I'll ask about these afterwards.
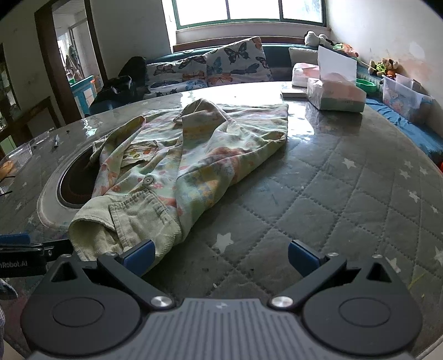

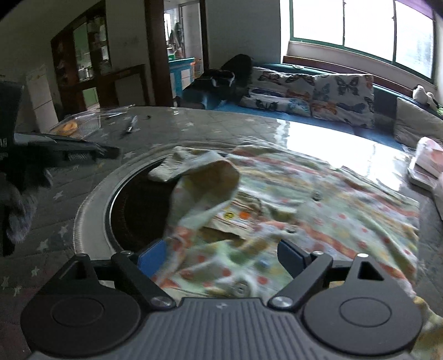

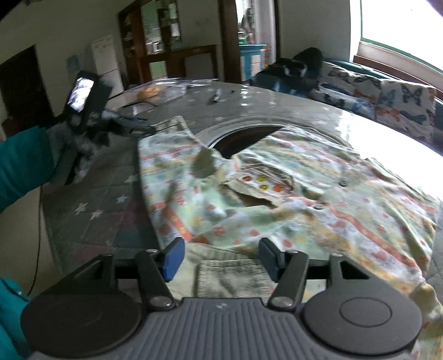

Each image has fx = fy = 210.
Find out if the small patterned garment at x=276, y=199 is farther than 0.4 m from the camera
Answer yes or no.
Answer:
No
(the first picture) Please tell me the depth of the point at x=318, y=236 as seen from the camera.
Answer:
About 0.175 m
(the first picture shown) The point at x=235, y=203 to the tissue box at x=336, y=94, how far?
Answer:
About 0.338 m
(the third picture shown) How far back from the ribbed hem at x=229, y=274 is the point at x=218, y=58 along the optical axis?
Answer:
About 2.224 m
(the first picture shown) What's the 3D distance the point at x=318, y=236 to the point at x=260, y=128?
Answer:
About 0.217 m
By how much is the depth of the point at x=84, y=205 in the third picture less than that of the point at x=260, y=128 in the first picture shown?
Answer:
0.058 m
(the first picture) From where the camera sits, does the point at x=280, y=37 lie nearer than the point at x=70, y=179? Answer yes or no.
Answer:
No
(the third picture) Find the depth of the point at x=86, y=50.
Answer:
About 2.990 m
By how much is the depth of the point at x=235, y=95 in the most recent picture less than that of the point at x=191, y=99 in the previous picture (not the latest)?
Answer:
0.780 m
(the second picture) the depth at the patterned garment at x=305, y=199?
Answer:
About 0.250 m
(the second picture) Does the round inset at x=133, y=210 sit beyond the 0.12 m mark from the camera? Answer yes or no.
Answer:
Yes
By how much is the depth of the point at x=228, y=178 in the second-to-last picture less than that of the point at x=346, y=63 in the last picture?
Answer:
1.101 m
